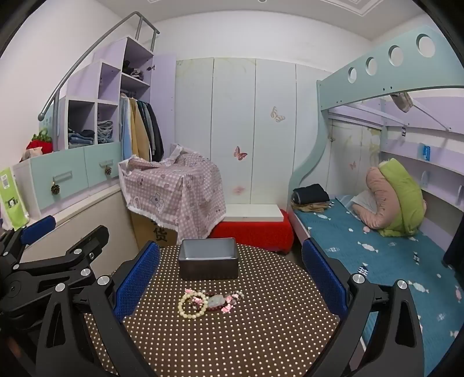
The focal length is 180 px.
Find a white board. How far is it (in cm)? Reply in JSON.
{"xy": [232, 117], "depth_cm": 157.2}
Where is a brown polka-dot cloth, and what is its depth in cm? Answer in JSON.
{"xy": [276, 331], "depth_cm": 26.2}
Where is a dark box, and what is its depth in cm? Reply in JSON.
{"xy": [210, 258], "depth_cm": 40.0}
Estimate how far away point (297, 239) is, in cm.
165.1
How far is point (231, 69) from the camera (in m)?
1.423
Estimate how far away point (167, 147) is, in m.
1.606
